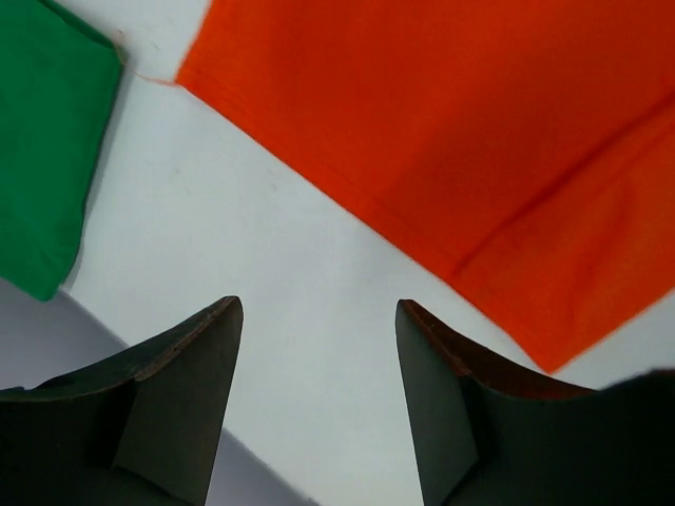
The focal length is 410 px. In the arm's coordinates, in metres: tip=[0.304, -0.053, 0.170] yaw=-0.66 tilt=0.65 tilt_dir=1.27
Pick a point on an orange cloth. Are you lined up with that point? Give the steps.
Orange cloth: pixel (496, 132)
Where the gripper would land if lowered vertically: (381, 224)
Error right in the picture ≈ 0.070 m
Error up in the picture ≈ 0.063 m
Picture right, in the arm's axes = (cos(yaw), sin(yaw)) = (cos(-0.66), sin(-0.66)) = (0.790, -0.613)
Picture up, in the arm's axes = (-sin(yaw), cos(yaw)) = (0.613, 0.790)
Move = error right · picture right + error up · picture up = 0.070 · (0.790, -0.613) + 0.063 · (0.613, 0.790) = (0.094, 0.007) m
New position = tip + move = (0.304, -0.053) + (0.094, 0.007) = (0.398, -0.046) m
Distance to move = √(0.094² + 0.007²) = 0.094 m
Lined up (within 0.02 m)? 0.094 ≥ 0.02, so no
